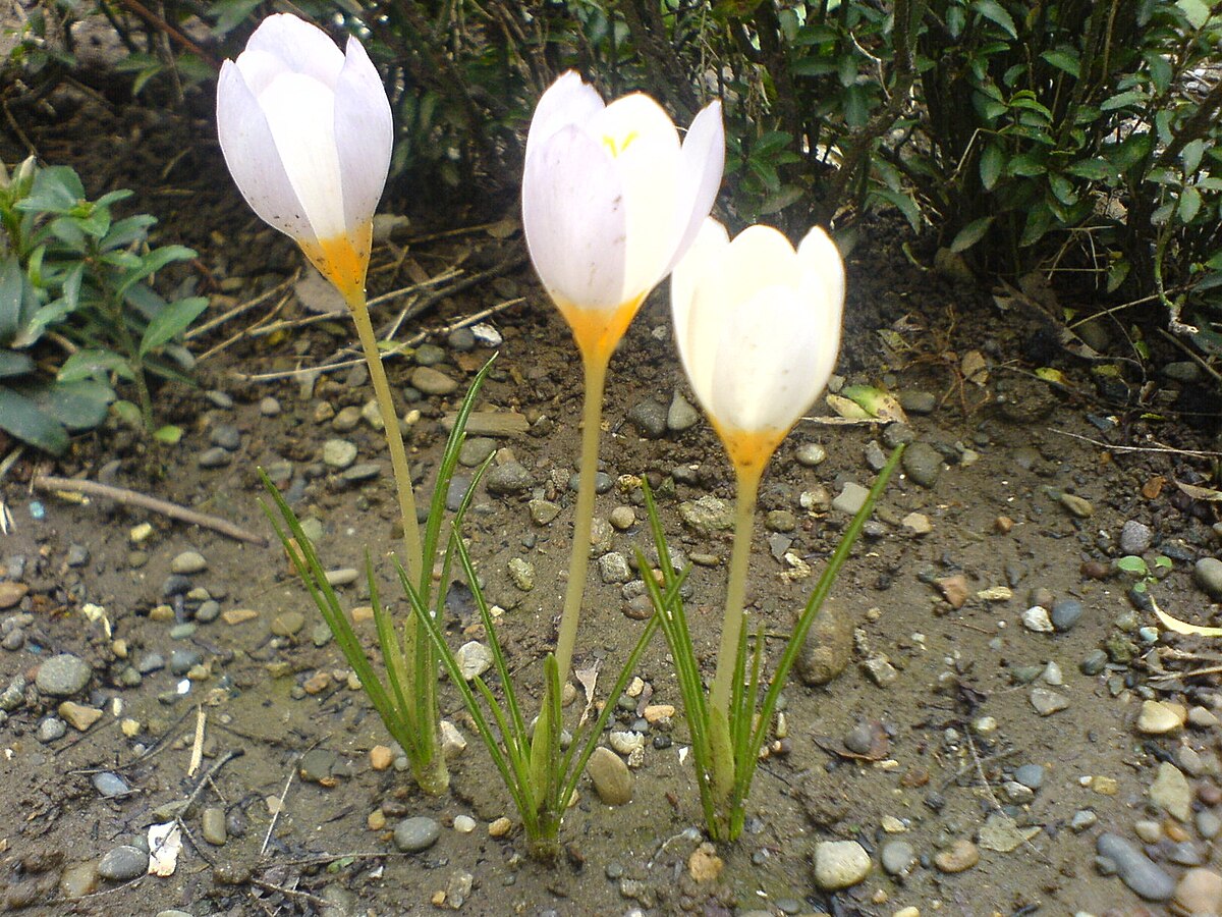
Depth to the dry stick near (147,503), please.
Approximately 382 millimeters.
How much distance separates the camera from the pebble near (825,647)?
Approximately 331 millimeters.
Estimate depth: the flower stem near (582,509).
Approximately 263 millimeters.
Looking at this photo, what's the depth of the flower petal near (643,181)?
Approximately 231 millimeters.
